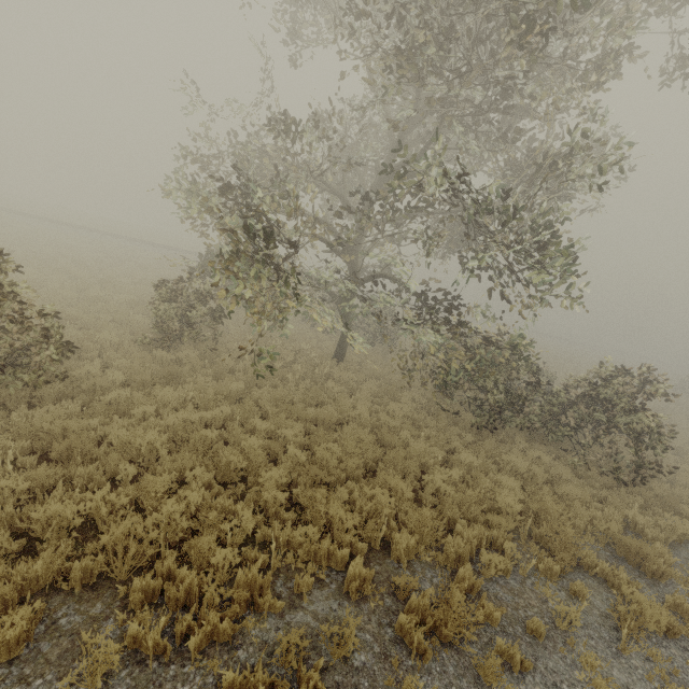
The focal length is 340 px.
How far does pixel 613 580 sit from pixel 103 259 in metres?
28.2

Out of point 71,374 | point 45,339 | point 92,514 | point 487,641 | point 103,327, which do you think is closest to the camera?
point 487,641

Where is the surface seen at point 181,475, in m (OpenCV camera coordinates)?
(-3.05, 2.45, 6.44)

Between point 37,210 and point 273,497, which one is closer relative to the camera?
point 273,497

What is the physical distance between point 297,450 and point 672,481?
13.8 metres

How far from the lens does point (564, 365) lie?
29828mm

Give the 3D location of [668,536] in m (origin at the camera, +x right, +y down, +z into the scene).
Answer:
(7.85, 4.66, 8.36)

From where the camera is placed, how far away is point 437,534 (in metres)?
6.70

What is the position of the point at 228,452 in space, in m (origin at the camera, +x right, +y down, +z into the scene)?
(-2.20, 2.06, 6.55)

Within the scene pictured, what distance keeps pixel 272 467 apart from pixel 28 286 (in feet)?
20.5

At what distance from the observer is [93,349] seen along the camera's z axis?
392 inches

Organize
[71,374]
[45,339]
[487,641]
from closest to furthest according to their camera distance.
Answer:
[487,641] → [45,339] → [71,374]

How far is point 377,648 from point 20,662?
3.82 meters

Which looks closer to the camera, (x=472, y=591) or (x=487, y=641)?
(x=487, y=641)

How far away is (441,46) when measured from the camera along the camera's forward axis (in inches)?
245

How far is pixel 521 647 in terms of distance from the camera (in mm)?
4887

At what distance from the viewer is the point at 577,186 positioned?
34.8 ft

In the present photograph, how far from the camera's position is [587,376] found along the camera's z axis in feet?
39.7

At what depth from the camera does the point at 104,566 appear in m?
4.36

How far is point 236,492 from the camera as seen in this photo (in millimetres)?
6504
